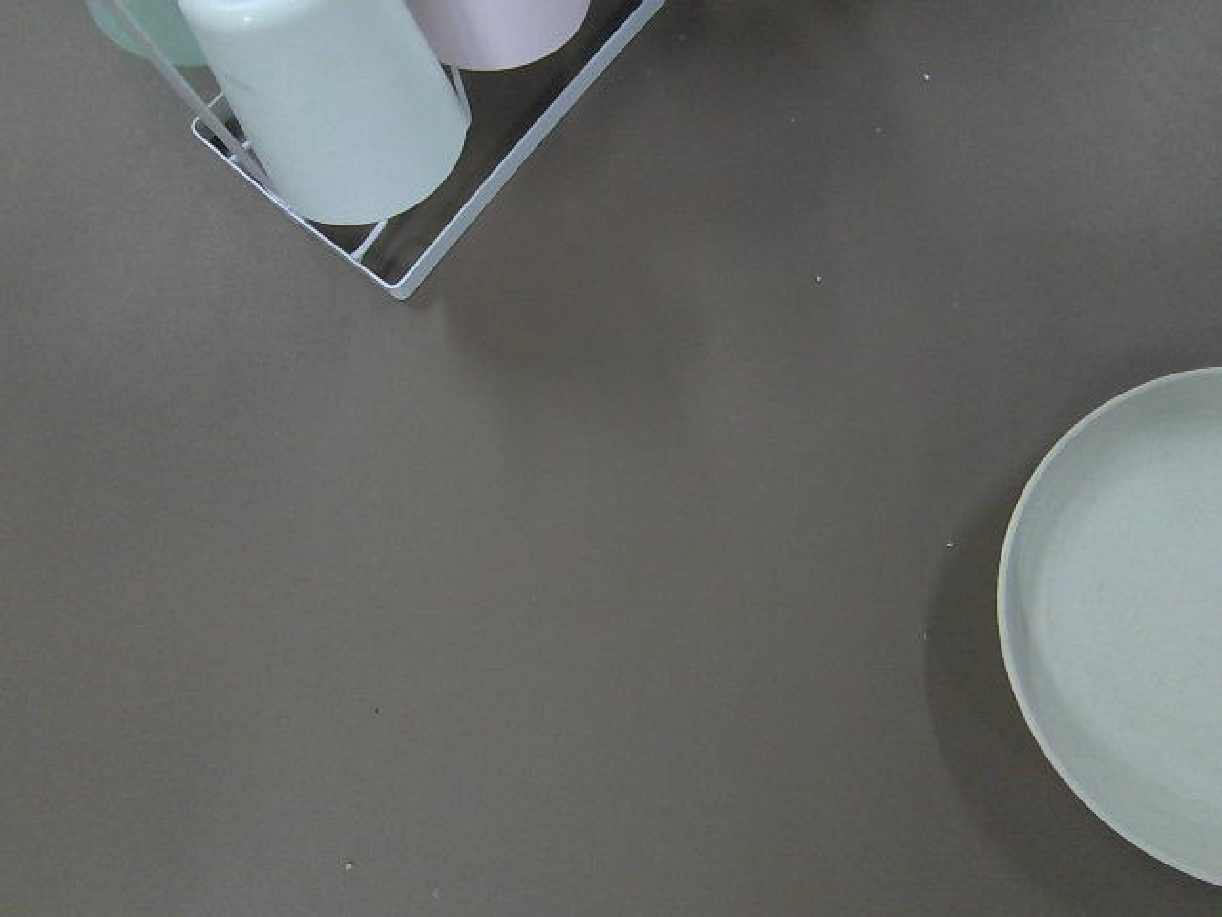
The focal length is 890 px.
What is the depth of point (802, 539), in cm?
37.3
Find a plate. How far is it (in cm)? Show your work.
Pixel: (1127, 631)
Edge pixels: (1109, 402), (1109, 826)
Size in pixels = 826 - 402 = 424 px
Actual size ≈ 16.1 cm
Distance from the camera = focal length * actual size / size in pixels = 890 * 16.1 / 424 = 33.8 cm
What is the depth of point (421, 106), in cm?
29.6
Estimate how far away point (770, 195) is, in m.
0.401
